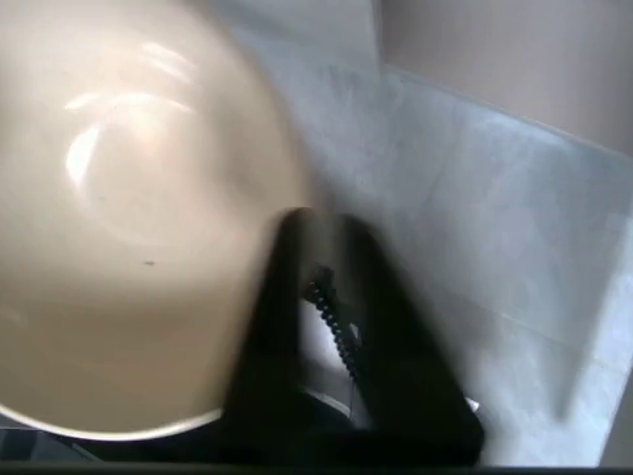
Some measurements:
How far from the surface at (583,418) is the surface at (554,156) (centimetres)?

40.0 centimetres.

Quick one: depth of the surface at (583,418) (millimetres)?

672 millimetres.

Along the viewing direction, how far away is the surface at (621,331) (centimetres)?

64.1 centimetres.

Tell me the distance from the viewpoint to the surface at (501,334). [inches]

26.8 inches.

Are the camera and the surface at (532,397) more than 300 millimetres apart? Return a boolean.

True

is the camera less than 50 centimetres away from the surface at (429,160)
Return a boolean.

False

